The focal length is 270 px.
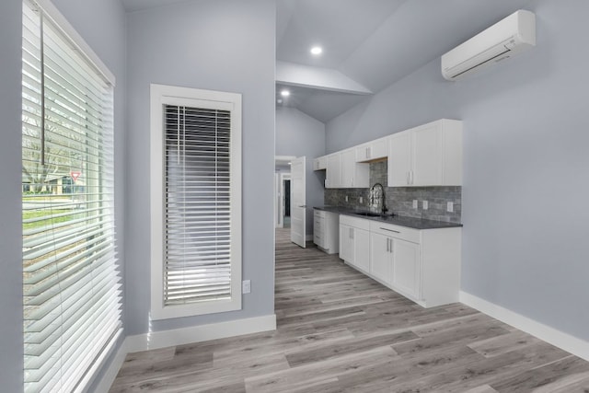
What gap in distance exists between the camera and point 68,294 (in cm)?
129

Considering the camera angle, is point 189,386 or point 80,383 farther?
point 189,386

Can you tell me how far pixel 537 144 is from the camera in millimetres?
2389

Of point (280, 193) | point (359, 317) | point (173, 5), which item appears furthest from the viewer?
point (280, 193)

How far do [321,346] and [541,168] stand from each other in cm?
248

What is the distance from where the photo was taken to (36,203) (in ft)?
3.51

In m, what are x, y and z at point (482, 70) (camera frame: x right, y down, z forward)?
(2.02, -1.36, 2.86)

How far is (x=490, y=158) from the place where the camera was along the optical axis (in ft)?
9.23

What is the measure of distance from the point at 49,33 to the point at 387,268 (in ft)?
12.0

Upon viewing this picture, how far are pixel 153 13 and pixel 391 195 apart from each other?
12.8ft

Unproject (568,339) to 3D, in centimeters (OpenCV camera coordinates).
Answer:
(223, 116, 217)

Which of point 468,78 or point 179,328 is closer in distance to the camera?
point 179,328

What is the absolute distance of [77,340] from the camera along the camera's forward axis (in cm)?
137

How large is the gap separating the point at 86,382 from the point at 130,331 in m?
0.82

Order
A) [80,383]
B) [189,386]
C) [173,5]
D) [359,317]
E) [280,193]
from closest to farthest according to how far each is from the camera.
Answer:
[80,383], [189,386], [173,5], [359,317], [280,193]

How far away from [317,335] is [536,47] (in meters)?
3.27

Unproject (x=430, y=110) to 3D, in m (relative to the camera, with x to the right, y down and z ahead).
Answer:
(1.85, -1.16, 3.62)

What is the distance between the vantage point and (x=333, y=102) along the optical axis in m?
5.68

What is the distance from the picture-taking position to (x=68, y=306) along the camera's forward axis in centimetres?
127

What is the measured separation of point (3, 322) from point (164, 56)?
2033 millimetres

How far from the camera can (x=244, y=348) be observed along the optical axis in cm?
221

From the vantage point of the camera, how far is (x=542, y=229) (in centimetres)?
236

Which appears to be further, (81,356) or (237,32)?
(237,32)
